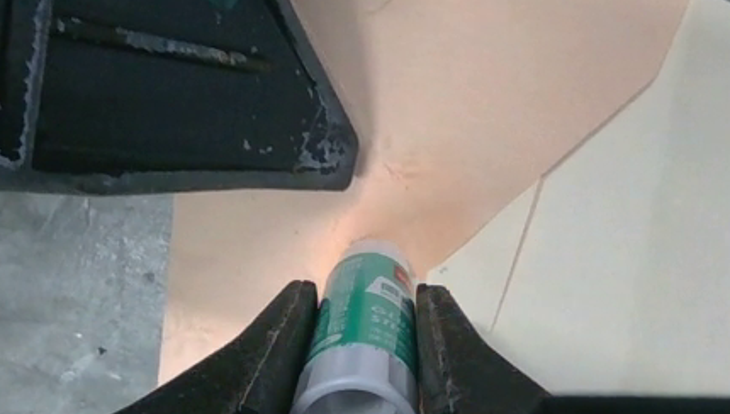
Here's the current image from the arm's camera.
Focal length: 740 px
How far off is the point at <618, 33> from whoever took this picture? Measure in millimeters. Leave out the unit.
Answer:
163
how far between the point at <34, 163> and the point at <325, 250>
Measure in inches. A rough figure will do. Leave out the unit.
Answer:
3
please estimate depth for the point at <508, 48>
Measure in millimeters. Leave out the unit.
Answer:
166
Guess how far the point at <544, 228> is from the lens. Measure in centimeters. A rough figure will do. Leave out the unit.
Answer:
17
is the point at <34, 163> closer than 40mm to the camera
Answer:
Nope
